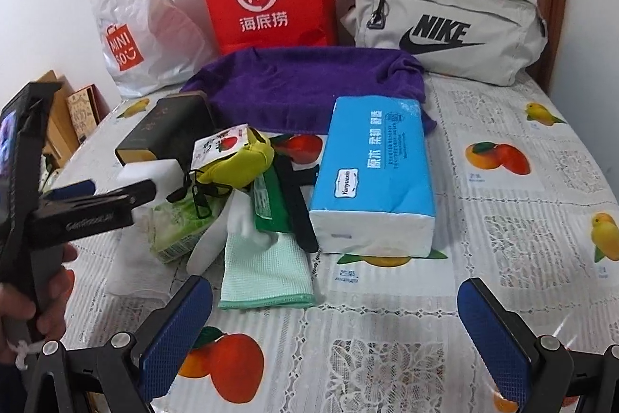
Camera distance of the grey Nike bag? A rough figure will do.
Approximately 381 millimetres
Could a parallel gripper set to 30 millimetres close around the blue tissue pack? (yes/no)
No
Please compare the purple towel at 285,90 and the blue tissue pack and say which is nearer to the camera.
The blue tissue pack
